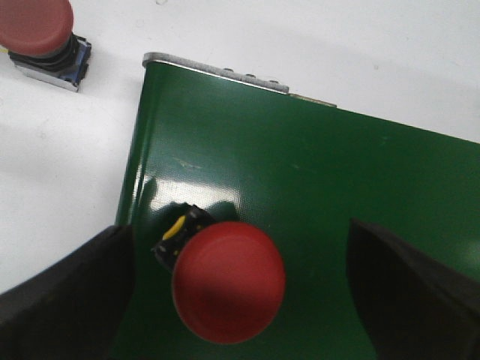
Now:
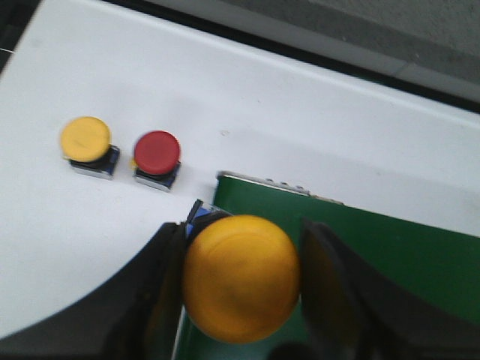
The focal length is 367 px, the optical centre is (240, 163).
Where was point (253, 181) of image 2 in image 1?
[202, 71]
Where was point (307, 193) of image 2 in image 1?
[285, 91]
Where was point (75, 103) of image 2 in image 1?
out of view
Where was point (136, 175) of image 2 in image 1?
[14, 62]
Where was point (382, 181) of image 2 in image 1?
[380, 77]
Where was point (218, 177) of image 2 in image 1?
[145, 63]
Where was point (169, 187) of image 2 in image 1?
[75, 83]
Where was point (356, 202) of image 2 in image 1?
[346, 104]
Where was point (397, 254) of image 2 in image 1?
[404, 174]
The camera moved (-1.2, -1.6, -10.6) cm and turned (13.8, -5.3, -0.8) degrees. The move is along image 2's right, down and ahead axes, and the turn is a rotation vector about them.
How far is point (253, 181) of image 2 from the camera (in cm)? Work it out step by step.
Same point in image 1: (202, 71)
Lens distortion: small
Without the rotation = (202, 71) rotated by (-13.8, 5.3, 0.8) degrees = (238, 161)
Disparity in y = 161 - 181 = -20 px
Pixels from centre = 161 - 163 = -2 px
Depth = (focal length × move down - pixels from centre × move ahead) / disparity = (367 × (-1.6) - (-2) × (-10.6)) / (-20) = (-587.2 - 21.2) / (-20) = -608.4 / (-20) = 30.4 cm
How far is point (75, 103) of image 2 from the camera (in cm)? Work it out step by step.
Same point in image 1: out of view, so can't triangulate
Estimated depth ≈ 37.0 cm
